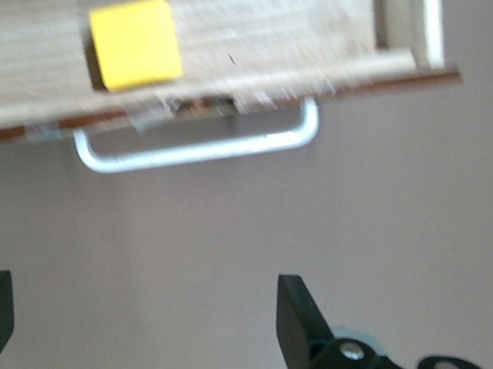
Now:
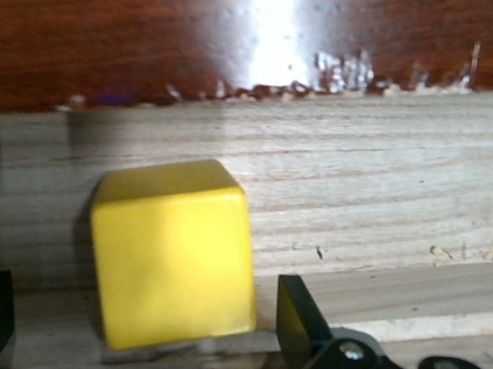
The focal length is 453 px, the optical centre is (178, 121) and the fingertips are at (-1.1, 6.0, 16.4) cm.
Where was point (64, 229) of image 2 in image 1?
[80, 56]
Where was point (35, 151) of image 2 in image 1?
[57, 11]
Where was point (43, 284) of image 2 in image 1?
[73, 90]
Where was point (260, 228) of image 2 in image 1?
[195, 46]
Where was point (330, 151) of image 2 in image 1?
out of view
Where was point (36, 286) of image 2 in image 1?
[69, 91]
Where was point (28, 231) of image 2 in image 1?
[60, 59]
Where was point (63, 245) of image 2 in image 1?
[81, 67]
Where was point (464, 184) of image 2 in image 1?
[316, 10]
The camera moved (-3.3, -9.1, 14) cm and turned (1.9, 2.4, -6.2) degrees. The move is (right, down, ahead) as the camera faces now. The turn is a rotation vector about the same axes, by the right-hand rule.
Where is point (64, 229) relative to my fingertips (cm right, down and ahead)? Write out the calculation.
In image 1: (80, 56)
Lens distortion: small
Corrected for the turn = (80, 56) rotated by (-1.9, -2.4, 6.2) degrees = (67, 59)
Disparity in y = 59 - 229 = -170 px
Pixels from centre = 59 - 121 = -62 px
Depth = (focal length * move down - pixels from centre * move ahead) / disparity = (453 * (-9.1) - (-62) * 14) / (-170) = (-4122.3 - (-868)) / (-170) = -3254.3 / (-170) = 19.1 cm
Right of the camera = (x - centre x) * depth / focal length = (64 - 178) * 19.1 / 453 = -4.8 cm
Down from the camera = (y - centre y) * depth / focal length = (229 - 121) * 19.1 / 453 = 4.6 cm
Offset = (right, down, depth) - fingertips = (-4.8, 4.6, 19.1) - (-1.1, 6.0, 16.4) = (-3.7, -1.4, 2.7) cm
Between the fingers? no
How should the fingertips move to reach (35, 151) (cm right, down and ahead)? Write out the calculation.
In image 1: (57, 11)
Lens distortion: small
Corrected for the turn = (57, 11) rotated by (-1.9, -2.4, 6.2) degrees = (49, 12)
Disparity in y = 12 - 151 = -139 px
Pixels from centre = 12 - 121 = -109 px
Depth = (focal length * move down - pixels from centre * move ahead) / disparity = (453 * (-9.1) - (-109) * 14) / (-139) = (-4122.3 - (-1526)) / (-139) = -2596.3 / (-139) = 18.7 cm
Right of the camera = (x - centre x) * depth / focal length = (35 - 178) * 18.7 / 453 = -5.9 cm
Down from the camera = (y - centre y) * depth / focal length = (151 - 121) * 18.7 / 453 = 1.2 cm
Offset = (right, down, depth) - fingertips = (-5.9, 1.2, 18.7) - (-1.1, 6.0, 16.4) = (-4.8, -4.8, 2.3) cm
Between the fingers? no
